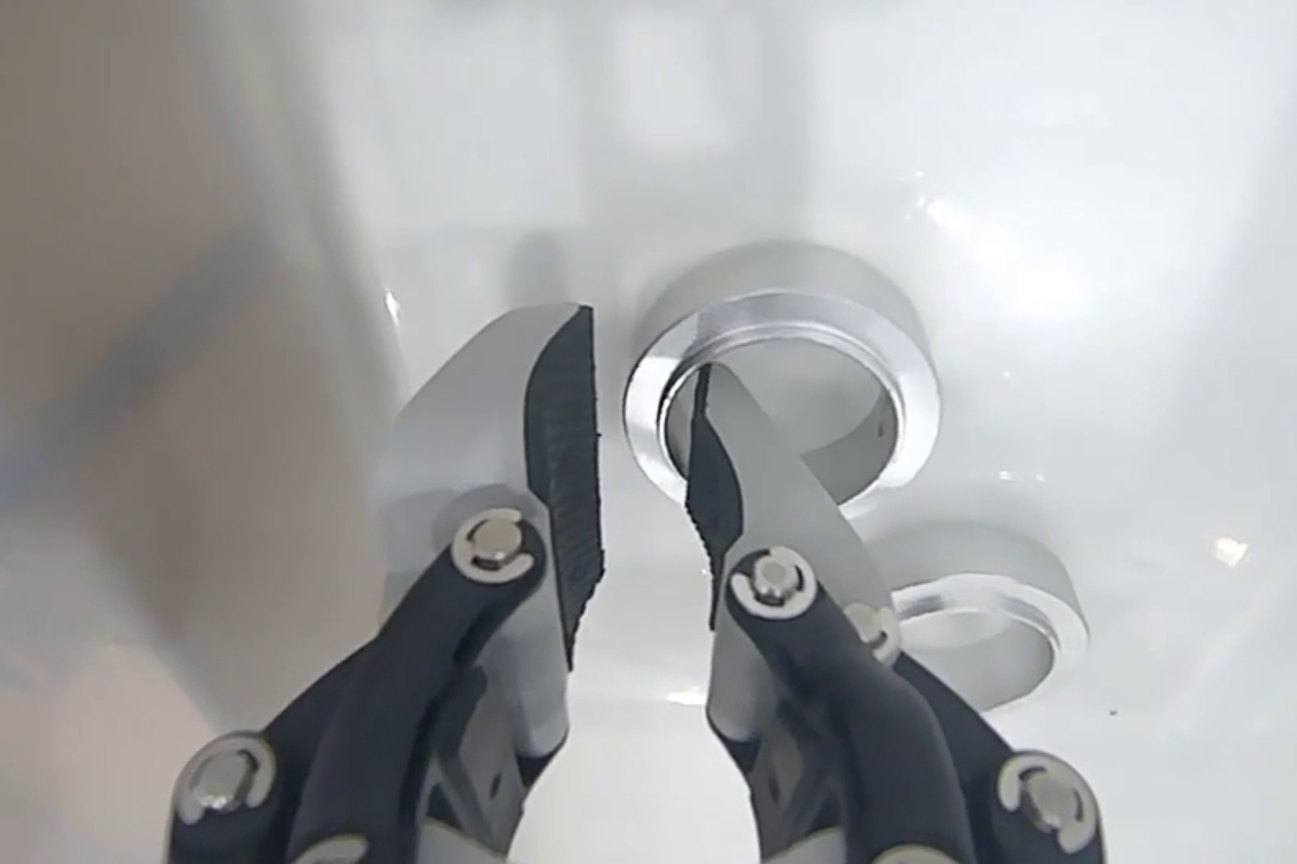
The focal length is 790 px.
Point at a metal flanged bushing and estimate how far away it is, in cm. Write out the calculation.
Pixel: (765, 294)
Edges: (633, 370), (935, 376)
Span in pixels = √((935 − 633)² + (376 − 370)²) = 302 px
Real span ≈ 4.7 cm
Distance from the camera = focal length × real span / span in pixels = 790 × 4.7 / 302 = 12.3 cm
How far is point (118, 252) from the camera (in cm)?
8.9
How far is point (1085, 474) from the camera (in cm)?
13.9
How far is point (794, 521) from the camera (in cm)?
9.8
